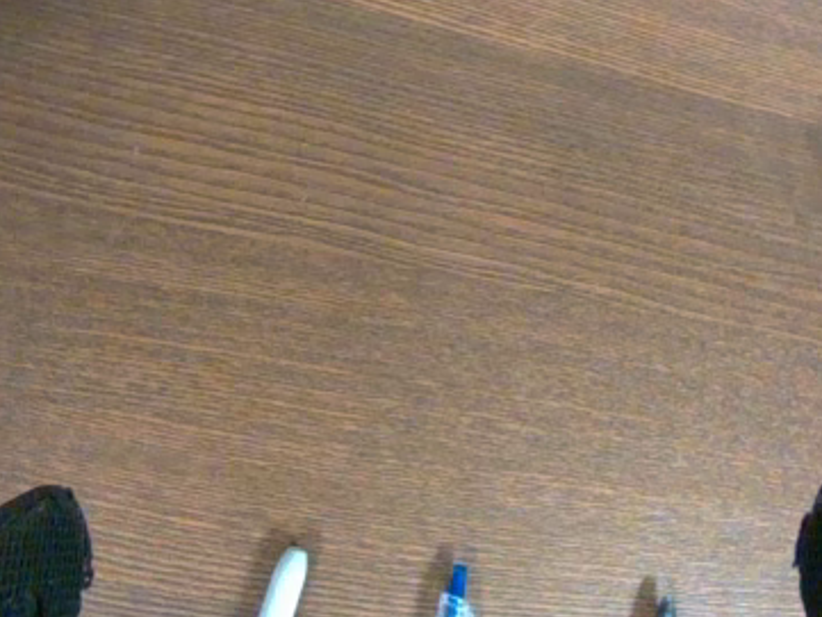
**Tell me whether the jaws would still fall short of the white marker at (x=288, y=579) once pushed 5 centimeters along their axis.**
yes

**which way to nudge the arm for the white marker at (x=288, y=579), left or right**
That's left.

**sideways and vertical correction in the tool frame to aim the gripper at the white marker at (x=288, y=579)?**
It's 5.6 centimeters left and 13.2 centimeters down.

